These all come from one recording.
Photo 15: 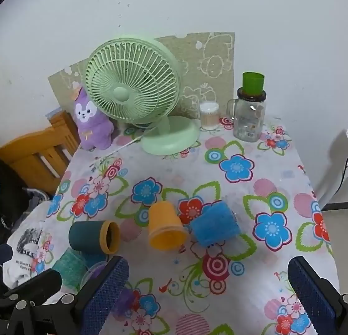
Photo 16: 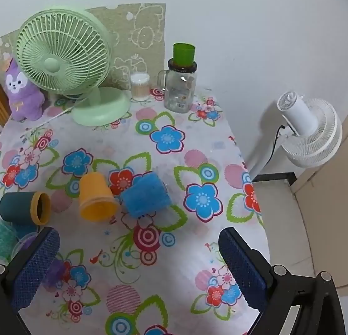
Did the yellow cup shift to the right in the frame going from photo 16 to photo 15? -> yes
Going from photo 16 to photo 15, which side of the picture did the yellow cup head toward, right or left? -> right
